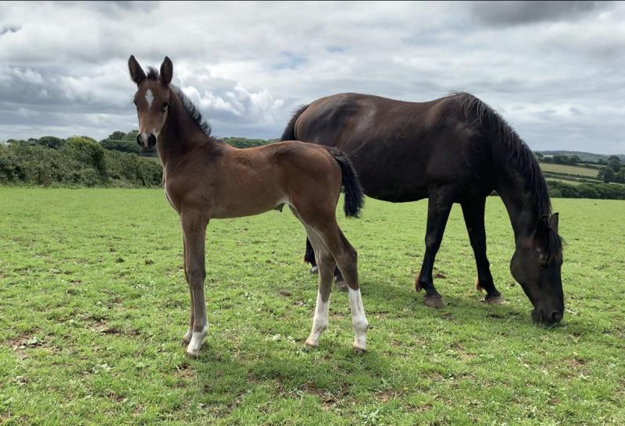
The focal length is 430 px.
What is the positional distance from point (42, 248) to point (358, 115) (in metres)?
7.28

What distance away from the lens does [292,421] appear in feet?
10.6

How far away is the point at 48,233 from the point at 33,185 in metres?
18.9

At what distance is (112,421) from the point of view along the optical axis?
316 centimetres

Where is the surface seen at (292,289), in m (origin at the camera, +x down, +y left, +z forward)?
(1.21, 0.31, 6.77)

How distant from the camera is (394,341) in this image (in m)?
4.84

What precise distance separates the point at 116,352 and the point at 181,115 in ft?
8.13

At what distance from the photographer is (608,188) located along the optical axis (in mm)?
45656

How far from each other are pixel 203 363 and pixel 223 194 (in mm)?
1653

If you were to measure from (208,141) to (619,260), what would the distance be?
35.7 ft

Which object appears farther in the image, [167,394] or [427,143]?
[427,143]

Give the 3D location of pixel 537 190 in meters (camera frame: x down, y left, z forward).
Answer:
(-0.29, -2.94, 5.63)

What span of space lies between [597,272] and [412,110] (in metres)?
5.56

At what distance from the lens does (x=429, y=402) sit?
3529 millimetres

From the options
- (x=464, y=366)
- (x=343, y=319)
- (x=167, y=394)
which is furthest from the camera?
(x=343, y=319)

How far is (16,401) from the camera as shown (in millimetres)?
3324

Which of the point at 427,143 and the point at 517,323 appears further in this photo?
the point at 427,143

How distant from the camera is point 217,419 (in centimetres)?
324

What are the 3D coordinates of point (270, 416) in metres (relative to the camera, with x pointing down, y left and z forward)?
(1.55, 0.32, 3.27)

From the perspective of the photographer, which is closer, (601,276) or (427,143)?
(427,143)

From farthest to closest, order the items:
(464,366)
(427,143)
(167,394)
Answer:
(427,143) > (464,366) > (167,394)

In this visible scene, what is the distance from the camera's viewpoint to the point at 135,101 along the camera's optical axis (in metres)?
4.12

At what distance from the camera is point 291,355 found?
14.3 ft
